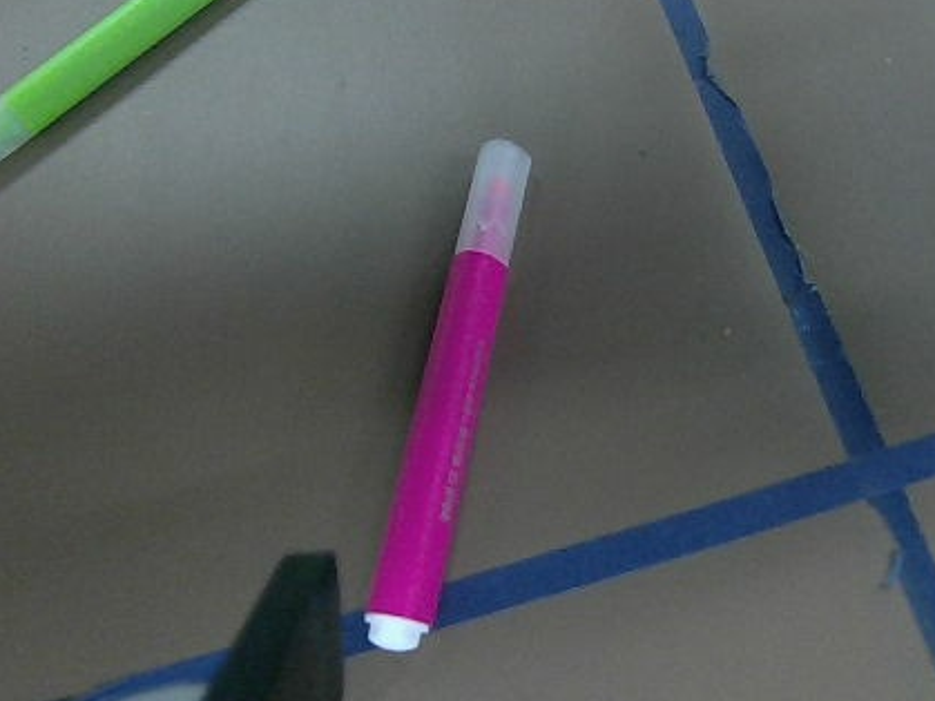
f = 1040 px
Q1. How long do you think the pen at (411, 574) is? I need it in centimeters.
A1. 13.4 cm.

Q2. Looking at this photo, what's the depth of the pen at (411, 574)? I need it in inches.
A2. 9.5 in.

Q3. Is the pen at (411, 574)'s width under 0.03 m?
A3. Yes.

